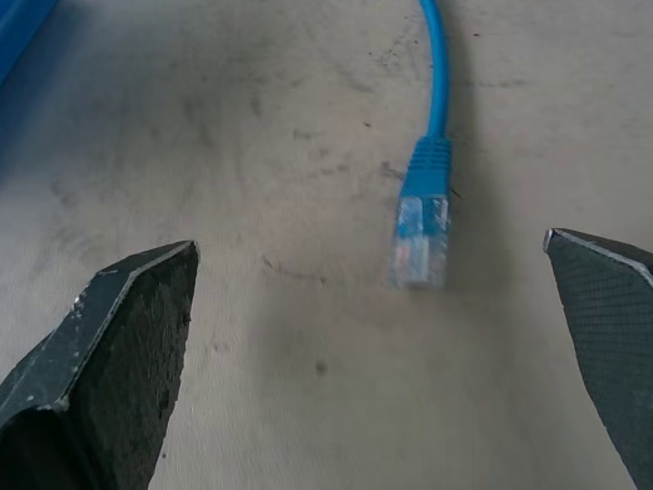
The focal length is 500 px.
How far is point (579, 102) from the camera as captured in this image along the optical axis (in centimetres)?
13.4

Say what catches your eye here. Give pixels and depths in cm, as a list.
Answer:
- plug (421, 226): 11.0 cm

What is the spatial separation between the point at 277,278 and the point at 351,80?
0.065 metres

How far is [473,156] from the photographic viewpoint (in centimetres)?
12.8

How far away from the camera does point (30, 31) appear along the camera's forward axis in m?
0.137

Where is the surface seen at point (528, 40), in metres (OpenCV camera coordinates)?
(0.061, -0.062, 0.146)

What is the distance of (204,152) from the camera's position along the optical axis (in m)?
0.136

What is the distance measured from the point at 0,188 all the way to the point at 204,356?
7.8 cm

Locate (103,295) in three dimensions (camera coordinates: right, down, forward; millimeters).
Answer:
(-31, 7, 69)

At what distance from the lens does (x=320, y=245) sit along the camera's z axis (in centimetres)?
12.1

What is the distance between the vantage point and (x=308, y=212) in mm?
125

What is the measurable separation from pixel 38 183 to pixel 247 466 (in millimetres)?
95

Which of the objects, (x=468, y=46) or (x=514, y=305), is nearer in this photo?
(x=514, y=305)

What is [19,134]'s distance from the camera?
5.62 inches

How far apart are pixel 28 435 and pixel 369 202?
0.289ft

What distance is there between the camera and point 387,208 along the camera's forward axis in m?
0.123

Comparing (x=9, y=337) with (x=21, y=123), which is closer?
(x=9, y=337)
